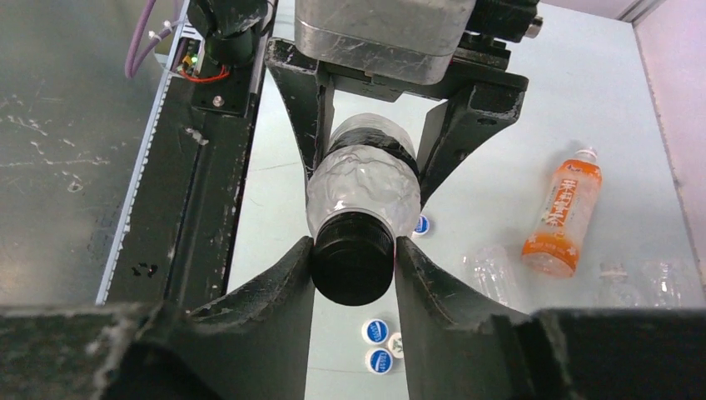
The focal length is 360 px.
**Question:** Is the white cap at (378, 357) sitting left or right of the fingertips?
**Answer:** right

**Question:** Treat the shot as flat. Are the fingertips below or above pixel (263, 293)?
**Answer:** above

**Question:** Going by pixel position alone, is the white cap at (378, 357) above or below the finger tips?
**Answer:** below

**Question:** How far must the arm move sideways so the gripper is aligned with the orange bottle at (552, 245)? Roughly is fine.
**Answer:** right by 25 cm

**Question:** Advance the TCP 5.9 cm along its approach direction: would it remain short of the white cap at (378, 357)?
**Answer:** no

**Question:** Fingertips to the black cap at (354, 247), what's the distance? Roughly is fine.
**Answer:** around 3 cm

